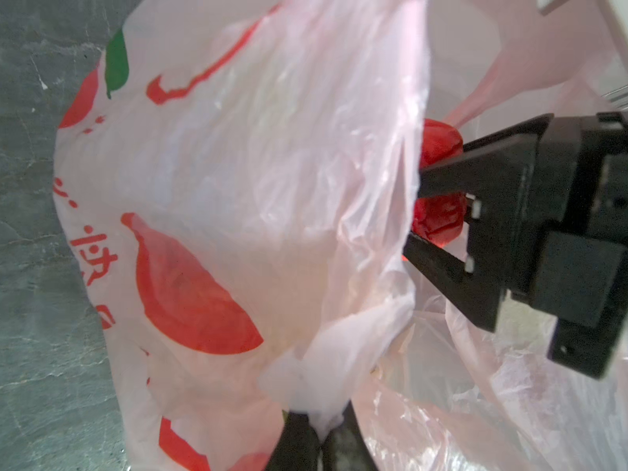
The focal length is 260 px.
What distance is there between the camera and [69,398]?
153 mm

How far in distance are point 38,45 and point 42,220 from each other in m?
0.105

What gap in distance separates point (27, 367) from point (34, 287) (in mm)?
40

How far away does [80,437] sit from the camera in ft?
0.503

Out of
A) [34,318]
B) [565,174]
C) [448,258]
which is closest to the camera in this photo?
[565,174]

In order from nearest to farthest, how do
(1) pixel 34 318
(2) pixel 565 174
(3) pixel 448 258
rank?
(2) pixel 565 174 < (3) pixel 448 258 < (1) pixel 34 318

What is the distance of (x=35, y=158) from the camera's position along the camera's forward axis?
0.159m

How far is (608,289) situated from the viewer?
7.5 cm

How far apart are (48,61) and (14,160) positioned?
0.211 ft

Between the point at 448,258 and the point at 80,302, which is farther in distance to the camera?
the point at 80,302

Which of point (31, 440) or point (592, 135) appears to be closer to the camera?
point (592, 135)

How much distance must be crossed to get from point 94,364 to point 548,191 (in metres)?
0.234

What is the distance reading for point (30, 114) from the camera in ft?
0.528

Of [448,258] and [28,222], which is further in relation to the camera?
[28,222]

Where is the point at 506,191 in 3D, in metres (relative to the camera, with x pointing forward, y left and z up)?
(0.090, -0.067, 0.015)

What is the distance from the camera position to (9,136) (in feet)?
0.510

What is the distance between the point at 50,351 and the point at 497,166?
0.773ft

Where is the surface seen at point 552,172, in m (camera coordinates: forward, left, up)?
(0.080, -0.075, 0.019)

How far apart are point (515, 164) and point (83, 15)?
271mm

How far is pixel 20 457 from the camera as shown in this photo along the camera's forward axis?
14.3 centimetres

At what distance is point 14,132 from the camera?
6.16 inches

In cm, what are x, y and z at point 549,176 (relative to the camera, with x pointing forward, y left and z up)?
(8.1, -7.5, 1.8)

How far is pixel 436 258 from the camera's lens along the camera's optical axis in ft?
0.426
